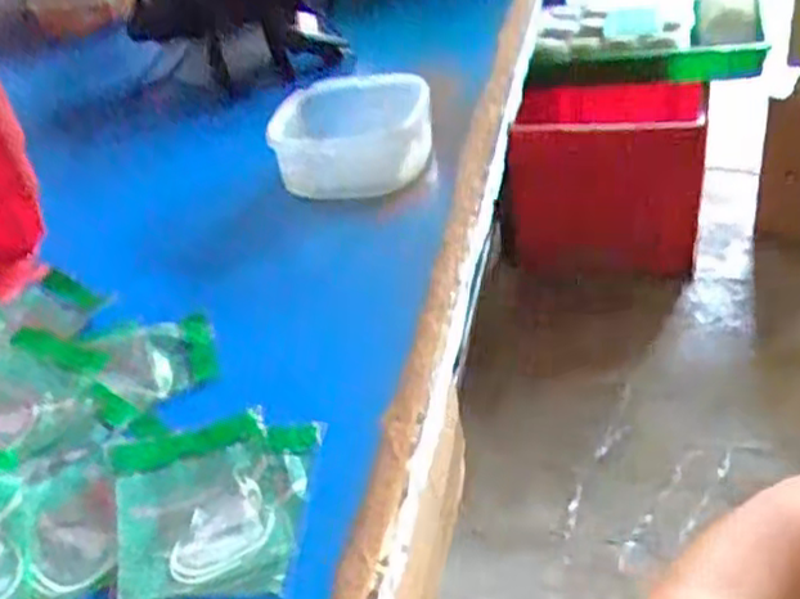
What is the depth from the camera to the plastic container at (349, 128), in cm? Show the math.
Edges: (265, 135), (432, 135)
Real size across the line of sight ≈ 19.8 cm
Size in pixels = 432 − 265 = 167 px
Focal length ≈ 820 px
Depth = focal length × real size / size in pixels = 820 × 19.8 / 167 = 97.2 cm
